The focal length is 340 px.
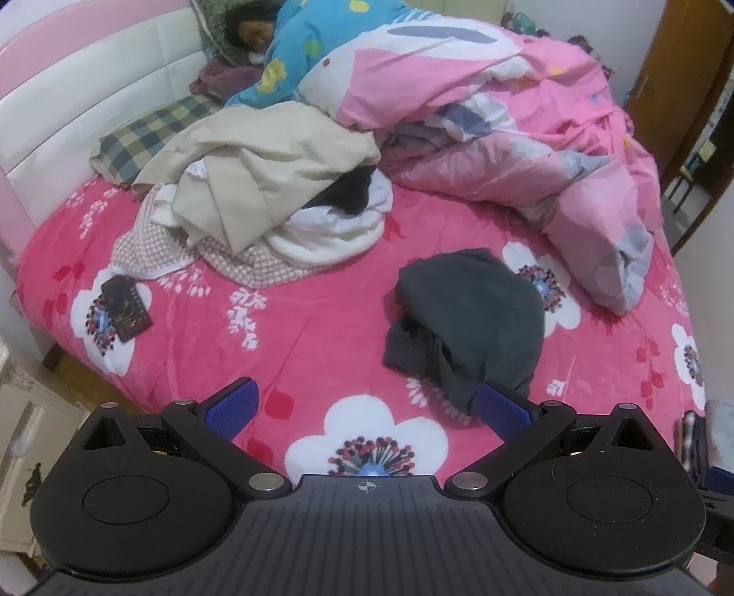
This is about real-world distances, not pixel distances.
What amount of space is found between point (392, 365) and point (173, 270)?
458 mm

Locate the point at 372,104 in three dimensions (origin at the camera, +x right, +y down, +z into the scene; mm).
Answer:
(10, -409, 633)

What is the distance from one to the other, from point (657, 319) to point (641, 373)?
21.8cm

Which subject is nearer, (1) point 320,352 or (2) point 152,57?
(1) point 320,352

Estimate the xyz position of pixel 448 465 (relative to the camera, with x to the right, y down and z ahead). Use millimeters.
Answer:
(122, 249, 469)

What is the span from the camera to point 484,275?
2.094 feet

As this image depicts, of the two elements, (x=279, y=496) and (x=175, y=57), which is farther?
(x=175, y=57)

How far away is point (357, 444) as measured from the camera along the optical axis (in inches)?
18.71

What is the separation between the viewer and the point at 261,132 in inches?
23.47

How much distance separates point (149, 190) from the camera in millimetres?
679

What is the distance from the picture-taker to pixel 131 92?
2.401 feet

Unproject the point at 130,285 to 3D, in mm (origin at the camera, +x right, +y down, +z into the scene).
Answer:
(-473, -31, 568)

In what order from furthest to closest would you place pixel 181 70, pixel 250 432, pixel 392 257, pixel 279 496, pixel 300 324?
pixel 181 70 > pixel 392 257 > pixel 300 324 > pixel 250 432 > pixel 279 496

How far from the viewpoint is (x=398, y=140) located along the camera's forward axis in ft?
2.52

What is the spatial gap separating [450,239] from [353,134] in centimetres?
31.9

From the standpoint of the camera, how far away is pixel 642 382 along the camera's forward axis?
59.0 cm

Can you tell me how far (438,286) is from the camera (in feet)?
1.93

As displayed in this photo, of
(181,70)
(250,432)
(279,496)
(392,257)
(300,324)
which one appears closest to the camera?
(279,496)

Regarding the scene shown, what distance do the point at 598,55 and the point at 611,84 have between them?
23.5cm

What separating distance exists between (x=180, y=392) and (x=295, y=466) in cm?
21.6

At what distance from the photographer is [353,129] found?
68.5 centimetres

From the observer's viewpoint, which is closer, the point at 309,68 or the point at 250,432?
the point at 250,432

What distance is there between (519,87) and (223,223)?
0.78 m
